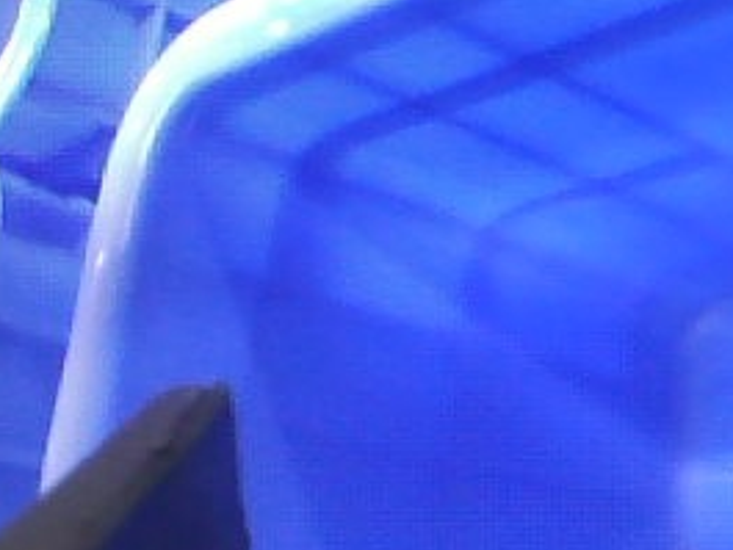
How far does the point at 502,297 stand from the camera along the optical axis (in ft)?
1.02

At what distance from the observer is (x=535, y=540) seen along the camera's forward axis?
309 millimetres

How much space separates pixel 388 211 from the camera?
290 mm

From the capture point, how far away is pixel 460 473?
0.30 meters

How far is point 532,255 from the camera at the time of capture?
31.3cm

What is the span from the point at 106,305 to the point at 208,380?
0.02 meters

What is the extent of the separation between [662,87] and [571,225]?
0.228ft

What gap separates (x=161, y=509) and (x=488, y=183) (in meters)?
0.19

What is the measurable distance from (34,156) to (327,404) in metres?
0.09

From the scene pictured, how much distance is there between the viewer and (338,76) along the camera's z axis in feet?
0.82

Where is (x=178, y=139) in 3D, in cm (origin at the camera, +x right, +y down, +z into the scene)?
(-3.5, -2.6, 26.4)

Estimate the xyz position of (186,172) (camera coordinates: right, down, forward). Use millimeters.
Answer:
(-34, -20, 265)

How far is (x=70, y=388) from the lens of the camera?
0.25m

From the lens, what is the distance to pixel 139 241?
258mm

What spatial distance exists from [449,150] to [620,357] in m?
0.09

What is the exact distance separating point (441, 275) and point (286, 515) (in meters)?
0.06

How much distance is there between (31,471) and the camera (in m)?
0.30

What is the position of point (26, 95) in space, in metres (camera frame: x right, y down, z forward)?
(-0.076, -0.041, 0.318)
